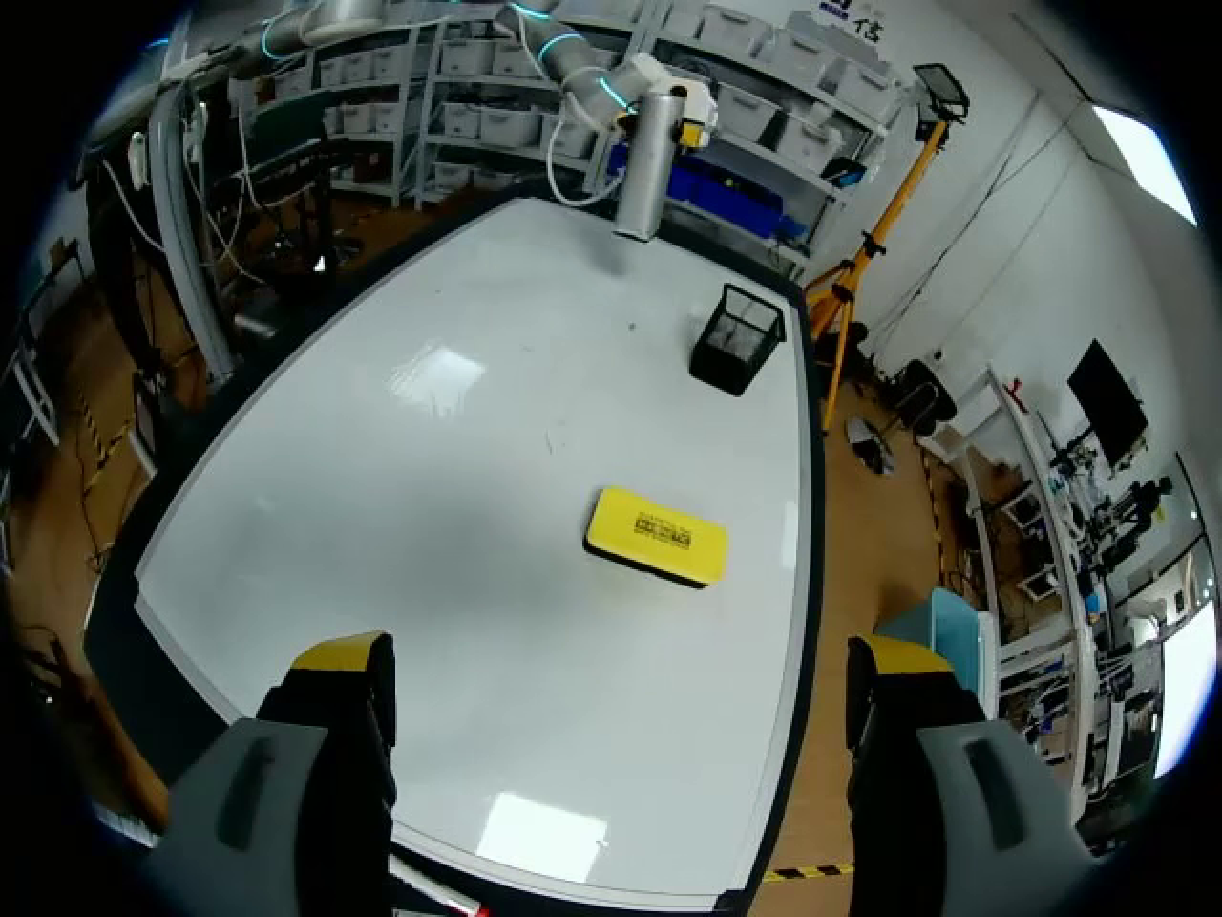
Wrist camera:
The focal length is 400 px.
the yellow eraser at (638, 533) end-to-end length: 4 inches.
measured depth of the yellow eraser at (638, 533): 12 inches.
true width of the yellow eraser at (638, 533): 2 inches.
